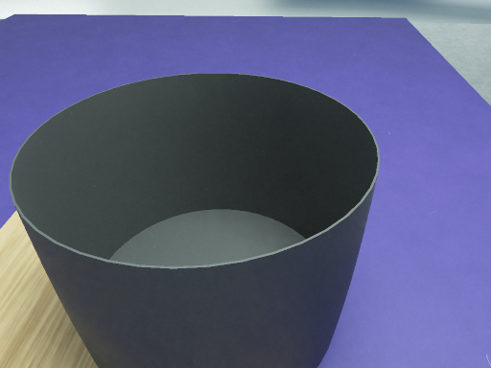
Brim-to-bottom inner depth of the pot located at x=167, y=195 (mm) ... 148 millimetres
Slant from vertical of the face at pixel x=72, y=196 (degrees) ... 2 deg
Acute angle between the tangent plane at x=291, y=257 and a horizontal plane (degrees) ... 90 deg
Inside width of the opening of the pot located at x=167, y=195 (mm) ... 218 millimetres
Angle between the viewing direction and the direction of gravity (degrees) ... 54 deg
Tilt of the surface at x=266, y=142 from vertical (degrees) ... 1 deg
